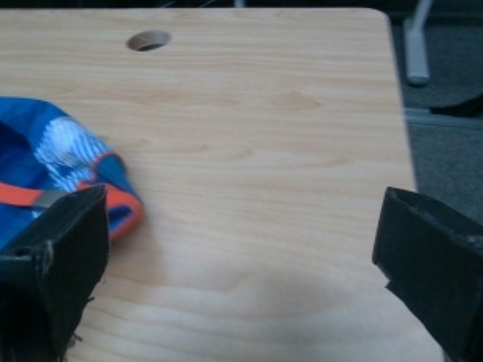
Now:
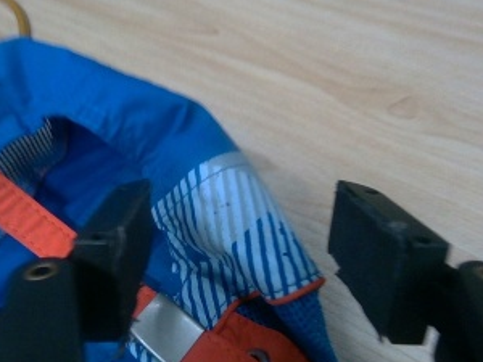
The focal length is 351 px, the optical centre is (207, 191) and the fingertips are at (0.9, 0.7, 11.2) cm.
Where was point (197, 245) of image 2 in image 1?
[59, 160]
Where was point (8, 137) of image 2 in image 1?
out of view
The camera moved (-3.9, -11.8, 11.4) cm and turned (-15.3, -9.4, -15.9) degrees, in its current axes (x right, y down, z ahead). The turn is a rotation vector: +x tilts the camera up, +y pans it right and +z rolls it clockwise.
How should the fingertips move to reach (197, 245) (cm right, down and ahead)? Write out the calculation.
Match in image 1: (59, 160)
Lens distortion: small
Corrected for the turn = (59, 160) rotated by (15.3, 9.4, 15.9) degrees = (142, 33)
Disparity in y = 33 − 245 = -212 px
Pixels from centre = 33 − 191 = -158 px
Depth = (focal length × move down − pixels from centre × move ahead) / disparity = (351 × (-11.8) − (-158) × 11.4) / (-212) = (-4141.8 − (-1801.2)) / (-212) = -2340.6 / (-212) = 11.0 cm
Right of the camera = (x − centre x) × depth / focal length = (197 − 207) × 11.0 / 351 = -0.3 cm
Down from the camera = (y − centre y) × depth / focal length = (245 − 191) × 11.0 / 351 = 1.7 cm
Offset = (right, down, depth) − fingertips = (-0.3, 1.7, 11.0) − (0.9, 0.7, 11.2) = (-1.2, 1.0, -0.2) cm
Would the fingertips close on that exact spot? yes
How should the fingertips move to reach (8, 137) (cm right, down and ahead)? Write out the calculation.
Match in image 1: out of view, so can't triangulate
Depth by eye ≈ 11.9 cm
Right of the camera = (x − centre x) × depth / focal length = (8 − 207) × 11.9 / 351 = -6.7 cm
Down from the camera = (y − centre y) × depth / focal length = (137 − 191) × 11.9 / 351 = -1.8 cm
Offset = (right, down, depth) − fingertips = (-6.7, -1.8, 11.9) − (0.9, 0.7, 11.2) = (-7.6, -2.5, 0.7) cm
Would the fingertips close on that exact spot? no
